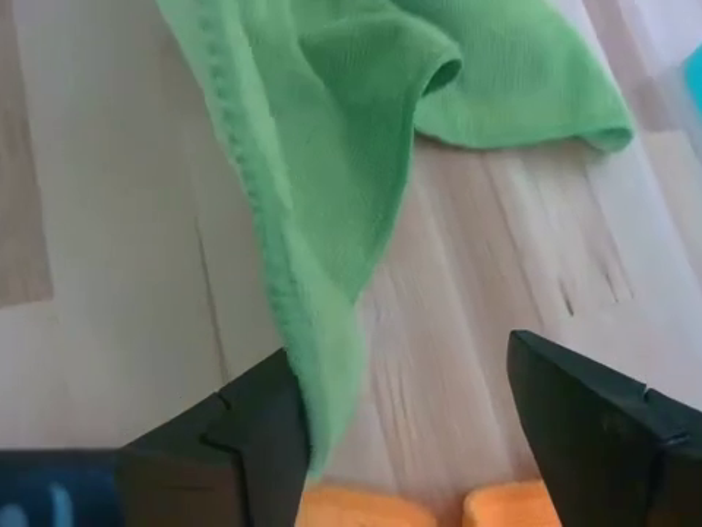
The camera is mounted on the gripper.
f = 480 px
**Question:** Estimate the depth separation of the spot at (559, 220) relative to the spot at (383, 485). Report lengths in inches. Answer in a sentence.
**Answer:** Compared with the spot at (383, 485), the spot at (559, 220) is farther from the lens by 2.0 inches.

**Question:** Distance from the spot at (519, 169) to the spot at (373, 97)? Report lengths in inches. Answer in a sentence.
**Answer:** The segment joining the spot at (373, 97) and the spot at (519, 169) has a length of 3.1 inches.

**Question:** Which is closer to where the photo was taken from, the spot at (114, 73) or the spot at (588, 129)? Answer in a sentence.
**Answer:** Weighing the spot at (114, 73) against the spot at (588, 129) for camera distance, the nearer is the spot at (114, 73).

